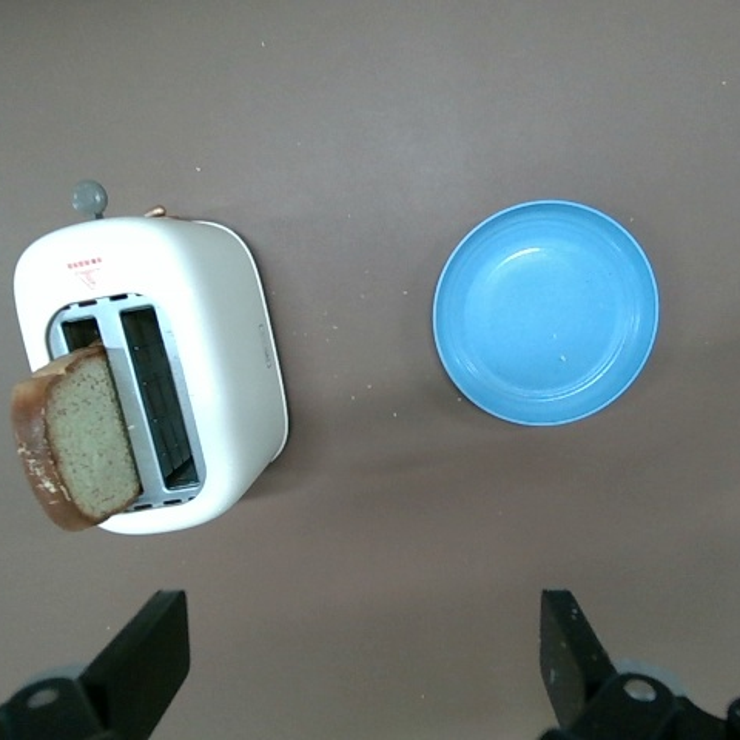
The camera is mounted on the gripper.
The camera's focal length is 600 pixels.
Question: Which way along the image's horizontal axis does the toaster seen at [164, 289] need to go to meet the plate seen at [548, 296]? Reply with left or right. Return JSON.
Answer: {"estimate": "right"}

Question: Taking the browned bread slice seen at [71, 435] as the fixed target, in which direction, right or left, must the plate seen at [548, 296] travel within the frame? Return JSON.
Answer: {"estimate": "left"}

Question: Moving 11 in along the pointing direction, do the gripper's fingertips overshoot the browned bread slice seen at [71, 435]? Return JSON.
Answer: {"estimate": true}

Question: To be placed on the toaster seen at [164, 289], does the browned bread slice seen at [71, 435] have to go down or up in the frame? Return JSON.
Answer: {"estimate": "up"}

